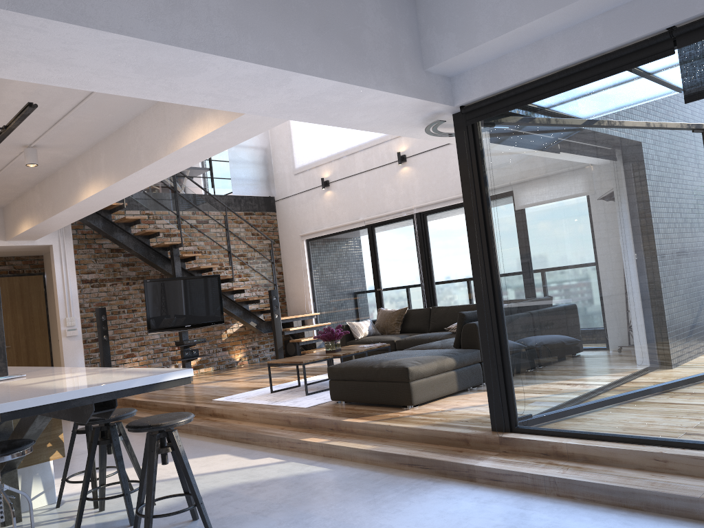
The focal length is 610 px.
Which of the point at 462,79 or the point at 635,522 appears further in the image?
the point at 462,79

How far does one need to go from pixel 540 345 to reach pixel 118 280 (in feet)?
23.5

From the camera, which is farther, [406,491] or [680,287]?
[406,491]

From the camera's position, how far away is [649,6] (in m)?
2.93

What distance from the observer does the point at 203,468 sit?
459cm

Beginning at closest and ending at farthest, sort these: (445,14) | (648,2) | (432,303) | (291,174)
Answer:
(648,2) < (445,14) < (432,303) < (291,174)

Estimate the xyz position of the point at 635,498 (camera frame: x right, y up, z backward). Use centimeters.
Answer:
(134, -106, -288)

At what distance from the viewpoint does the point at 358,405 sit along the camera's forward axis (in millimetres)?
5313

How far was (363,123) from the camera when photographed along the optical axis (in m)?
3.92

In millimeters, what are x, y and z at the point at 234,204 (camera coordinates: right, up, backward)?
(-2050, 1204, -10660)

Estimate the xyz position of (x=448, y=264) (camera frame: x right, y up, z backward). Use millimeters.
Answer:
(1362, 127, -8595)

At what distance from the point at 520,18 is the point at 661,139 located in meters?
0.95

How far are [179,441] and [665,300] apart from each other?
2.64m

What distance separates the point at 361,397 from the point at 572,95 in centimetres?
299

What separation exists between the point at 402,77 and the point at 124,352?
7.06m

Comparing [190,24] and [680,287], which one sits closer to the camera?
[190,24]

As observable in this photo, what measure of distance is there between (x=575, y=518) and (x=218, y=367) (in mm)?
7954

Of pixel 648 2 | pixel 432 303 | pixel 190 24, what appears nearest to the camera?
pixel 190 24

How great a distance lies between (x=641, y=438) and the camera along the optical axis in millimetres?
3232

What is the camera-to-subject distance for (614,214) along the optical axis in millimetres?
3277

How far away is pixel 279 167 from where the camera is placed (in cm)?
1112

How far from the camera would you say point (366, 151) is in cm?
951

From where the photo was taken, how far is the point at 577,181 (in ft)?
11.2
